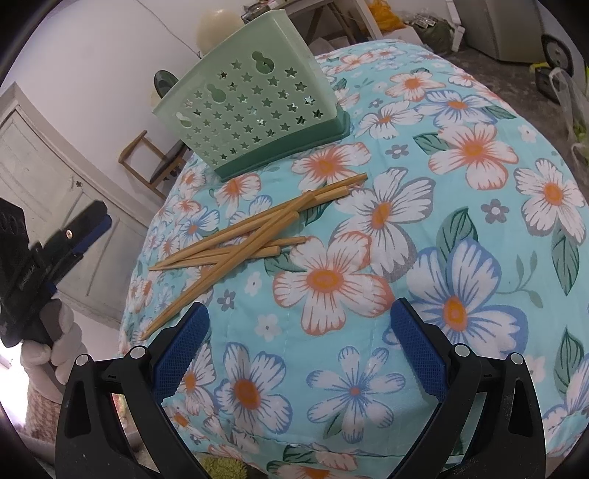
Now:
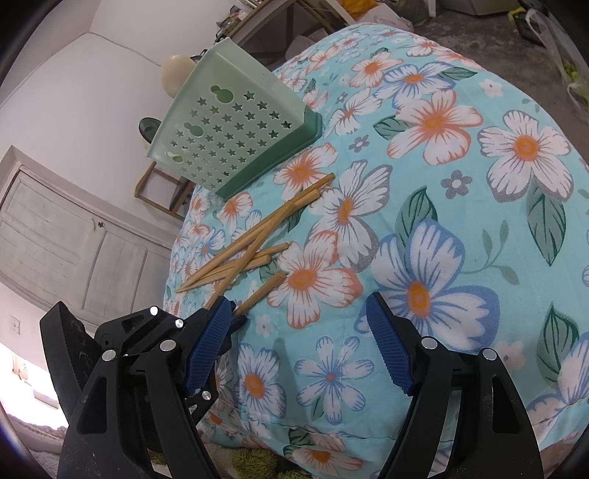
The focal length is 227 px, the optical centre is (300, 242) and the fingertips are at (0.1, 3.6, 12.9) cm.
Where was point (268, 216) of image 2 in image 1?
[280, 204]
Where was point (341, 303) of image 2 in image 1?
[371, 313]
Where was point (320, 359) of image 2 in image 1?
[343, 371]
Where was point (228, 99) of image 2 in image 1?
[266, 69]
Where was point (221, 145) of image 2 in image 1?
[239, 118]
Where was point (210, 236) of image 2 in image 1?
[200, 215]
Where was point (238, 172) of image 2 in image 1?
[247, 153]
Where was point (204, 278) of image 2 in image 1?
[189, 260]
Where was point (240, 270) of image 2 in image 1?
[242, 258]
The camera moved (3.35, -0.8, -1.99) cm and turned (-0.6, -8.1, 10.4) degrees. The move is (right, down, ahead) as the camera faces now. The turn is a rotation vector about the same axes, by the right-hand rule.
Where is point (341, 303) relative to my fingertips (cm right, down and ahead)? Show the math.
In image 1: (371, 313)
Lens distortion: small
Without the rotation = (371, 313) rotated by (0.6, 8.1, -10.4) degrees = (420, 297)
Shift in x = 420 - 341 = 79 px
Pixels from centre = 420 - 300 = 120 px
Depth = (focal length * move right - pixels from centre * move ahead) / shift = (227 * 3.35 - 120 * (-1.99)) / 79 = (760.45 - (-238.8)) / 79 = 999.25 / 79 = 12.6 cm
Right of the camera ≈ 2.4 cm
Down from the camera ≈ 3.5 cm
Offset = (right, down, depth) - fingertips = (2.4, 3.5, 12.6) - (0.1, 3.6, 12.9) = (2.3, -0.1, -0.3) cm
Would closing now pinch that exact spot? maybe
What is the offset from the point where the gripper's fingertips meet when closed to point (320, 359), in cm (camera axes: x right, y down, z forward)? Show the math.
In image 1: (343, 371)
Lens distortion: significant, but it mostly cancels in the depth
Without the rotation = (343, 371) rotated by (0.6, 8.1, -10.4) degrees = (401, 360)
Shift in x = 401 - 320 = 81 px
Pixels from centre = 401 - 300 = 101 px
Depth = (focal length * move right - pixels from centre * move ahead) / shift = (227 * 3.35 - 101 * (-1.99)) / 81 = (760.45 - (-200.99)) / 81 = 961.44 / 81 = 11.9 cm
Right of the camera ≈ 1.1 cm
Down from the camera ≈ 6.8 cm
Offset = (right, down, depth) - fingertips = (1.1, 6.8, 11.9) - (0.1, 3.6, 12.9) = (1.0, 3.2, -1.0) cm
Would closing now pinch that exact spot? no
